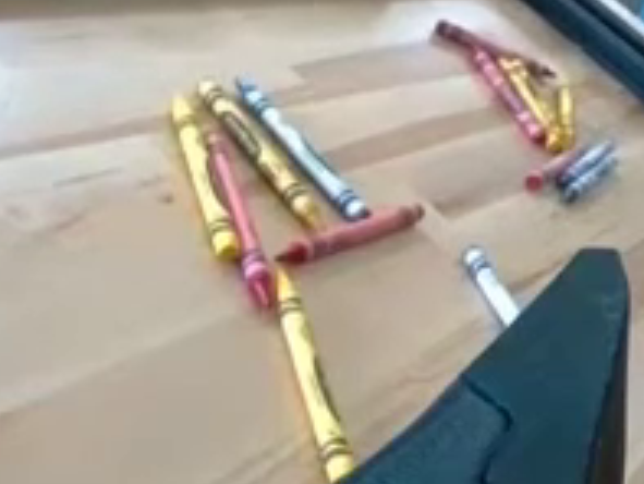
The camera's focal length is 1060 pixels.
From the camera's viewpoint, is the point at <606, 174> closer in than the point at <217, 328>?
No.

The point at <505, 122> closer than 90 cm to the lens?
Yes.

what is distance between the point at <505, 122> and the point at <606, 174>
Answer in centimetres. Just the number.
7.2

